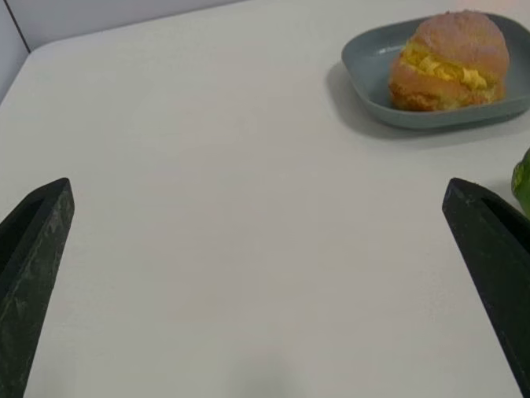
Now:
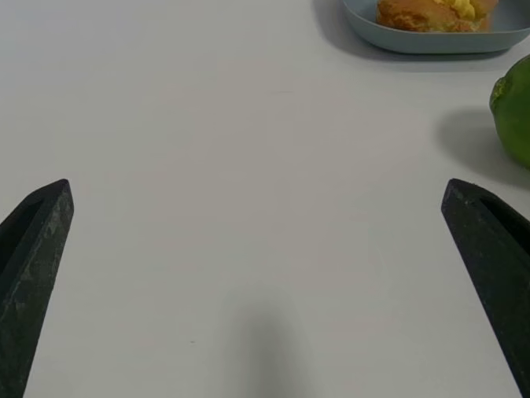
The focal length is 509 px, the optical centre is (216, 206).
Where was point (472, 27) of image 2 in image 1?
[486, 95]
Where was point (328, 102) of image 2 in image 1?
[352, 195]
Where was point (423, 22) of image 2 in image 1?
[435, 99]
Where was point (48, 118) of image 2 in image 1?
[92, 247]
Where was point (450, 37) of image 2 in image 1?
[465, 112]
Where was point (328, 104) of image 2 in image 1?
[353, 197]
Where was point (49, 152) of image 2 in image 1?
[97, 284]
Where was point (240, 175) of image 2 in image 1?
[275, 289]
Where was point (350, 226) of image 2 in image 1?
[388, 336]
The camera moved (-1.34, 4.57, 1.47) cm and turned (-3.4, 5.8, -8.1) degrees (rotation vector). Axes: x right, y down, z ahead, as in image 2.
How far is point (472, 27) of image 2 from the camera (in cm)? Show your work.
Match in image 1: (486, 95)
Lens distortion: small
With the camera's turn undone = (486, 95) rotated by (3.4, -5.8, 8.1) degrees = (440, 104)
Disparity in y = 104 - 27 = 77 px
Pixels from centre = 104 - 206 = -102 px
Depth = (focal length × move down - pixels from centre × move ahead) / disparity = (509 × 4.57 - (-102) × 1.47) / 77 = (2326.13 - (-149.94)) / 77 = 2476.07 / 77 = 32.2 cm
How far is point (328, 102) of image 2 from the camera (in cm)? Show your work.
Match in image 1: (352, 195)
Lens distortion: small
With the camera's turn undone = (352, 195) rotated by (3.4, -5.8, 8.1) degrees = (301, 181)
Disparity in y = 181 - 102 = 79 px
Pixels from centre = 181 - 206 = -25 px
Depth = (focal length × move down - pixels from centre × move ahead) / disparity = (509 × 4.57 - (-25) × 1.47) / 79 = (2326.13 - (-36.75)) / 79 = 2362.88 / 79 = 29.9 cm
